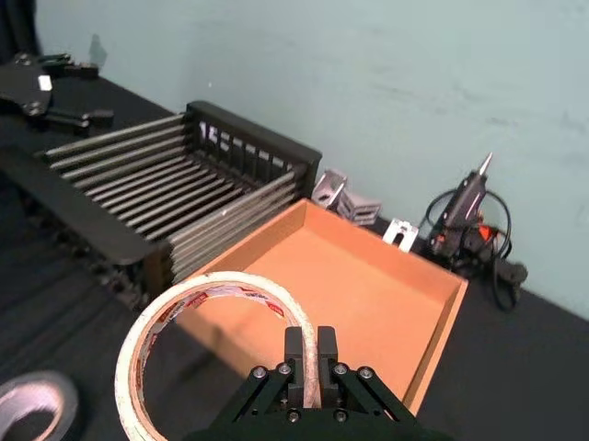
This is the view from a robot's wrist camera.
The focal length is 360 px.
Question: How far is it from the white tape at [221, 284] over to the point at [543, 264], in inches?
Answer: 15.4 inches

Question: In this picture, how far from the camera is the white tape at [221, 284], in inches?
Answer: 7.5 inches

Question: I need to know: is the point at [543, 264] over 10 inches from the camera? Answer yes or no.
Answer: yes

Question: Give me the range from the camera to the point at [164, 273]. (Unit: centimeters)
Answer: 29.2 centimeters

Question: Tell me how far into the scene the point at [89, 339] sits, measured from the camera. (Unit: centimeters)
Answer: 29.5 centimeters

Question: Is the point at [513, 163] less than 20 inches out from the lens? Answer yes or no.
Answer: yes

